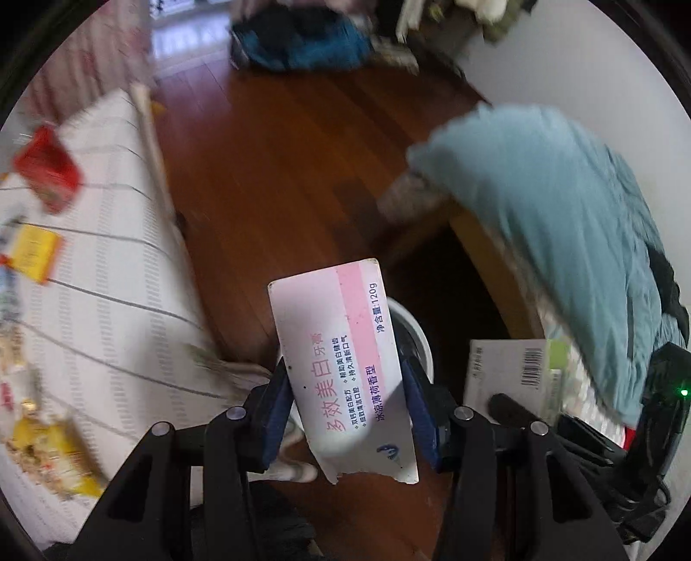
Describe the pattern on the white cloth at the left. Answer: It has dark lines running across it, with rows of small, faint grey marks between them.
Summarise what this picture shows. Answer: A black gripper holds a pink and white box with Chinese writing above a room with a dark reddish-brown wooden floor, a cloth-covered surface with packets on it at the left, and a puffy blue item at the right.
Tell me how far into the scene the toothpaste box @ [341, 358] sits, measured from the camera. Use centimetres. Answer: Somewhere near 10.6 centimeters.
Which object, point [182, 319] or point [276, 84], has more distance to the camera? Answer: It's point [276, 84].
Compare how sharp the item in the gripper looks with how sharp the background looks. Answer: The held item is sharper; the background is blurry.
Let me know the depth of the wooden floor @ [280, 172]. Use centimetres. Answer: Roughly 74.1 centimeters from the viewpoint.
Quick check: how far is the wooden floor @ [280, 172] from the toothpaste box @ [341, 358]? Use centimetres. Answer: Around 77.7 centimeters.
